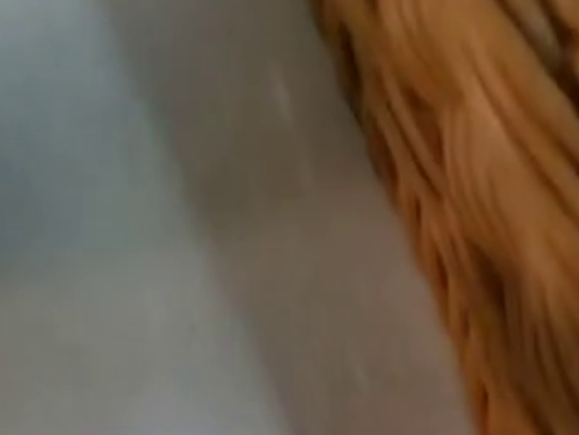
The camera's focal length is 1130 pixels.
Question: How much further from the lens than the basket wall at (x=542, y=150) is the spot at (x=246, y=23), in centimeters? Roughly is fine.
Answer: Approximately 4 centimetres.

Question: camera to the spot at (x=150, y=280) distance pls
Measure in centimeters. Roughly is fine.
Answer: Approximately 17 centimetres.

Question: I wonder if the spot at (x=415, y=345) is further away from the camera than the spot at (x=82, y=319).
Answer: Yes.

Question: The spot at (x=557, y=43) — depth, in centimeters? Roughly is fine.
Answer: Approximately 13 centimetres.

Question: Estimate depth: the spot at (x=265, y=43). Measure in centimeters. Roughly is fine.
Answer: Approximately 18 centimetres.

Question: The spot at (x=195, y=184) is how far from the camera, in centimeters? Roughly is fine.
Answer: Approximately 17 centimetres.

